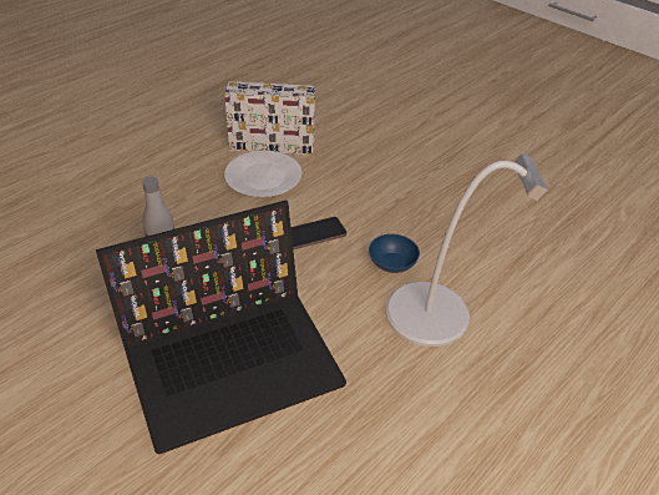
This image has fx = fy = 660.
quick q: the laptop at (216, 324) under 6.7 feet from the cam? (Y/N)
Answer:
Y
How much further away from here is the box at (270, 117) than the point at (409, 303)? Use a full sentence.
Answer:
In this image, the box at (270, 117) is behind the point at (409, 303) by roughly 1.1 feet.
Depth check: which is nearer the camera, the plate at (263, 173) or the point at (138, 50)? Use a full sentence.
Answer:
Depth-wise, of the plate at (263, 173) and the point at (138, 50), the nearer is the plate at (263, 173).
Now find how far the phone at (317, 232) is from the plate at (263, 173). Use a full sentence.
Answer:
From the plate at (263, 173) to the phone at (317, 232) it is 0.9 feet.
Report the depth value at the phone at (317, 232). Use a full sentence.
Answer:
The range from the camera to the phone at (317, 232) is 4.9 feet.
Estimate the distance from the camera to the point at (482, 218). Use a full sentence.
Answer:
Relative to the camera, the point at (482, 218) sits at a depth of 5.1 feet.
